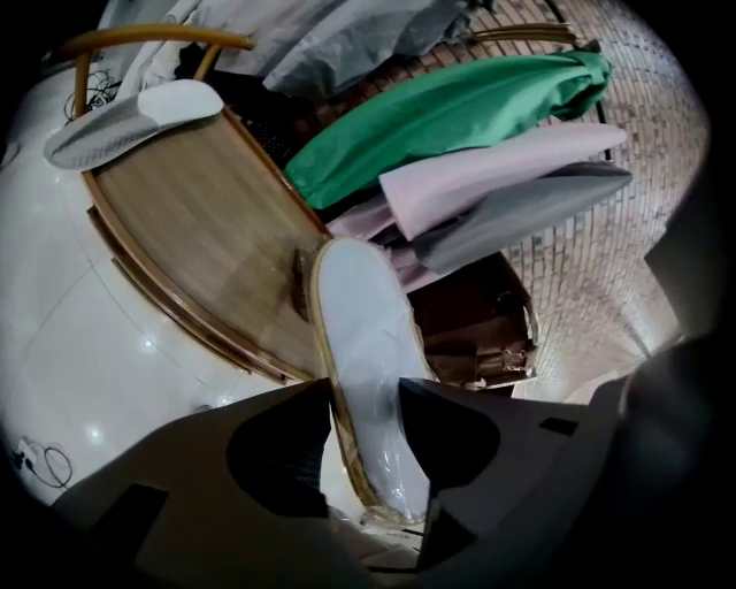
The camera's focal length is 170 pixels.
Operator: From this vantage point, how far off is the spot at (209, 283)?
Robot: It's 18.4 cm away.
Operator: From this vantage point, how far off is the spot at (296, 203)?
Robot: It's 33.7 cm away.
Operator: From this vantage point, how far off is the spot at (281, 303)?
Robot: It's 26.6 cm away.
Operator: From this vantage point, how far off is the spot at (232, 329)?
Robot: It's 20.0 cm away.
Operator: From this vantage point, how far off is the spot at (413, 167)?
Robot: It's 20.0 cm away.
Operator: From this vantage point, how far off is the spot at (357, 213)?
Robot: It's 40.2 cm away.
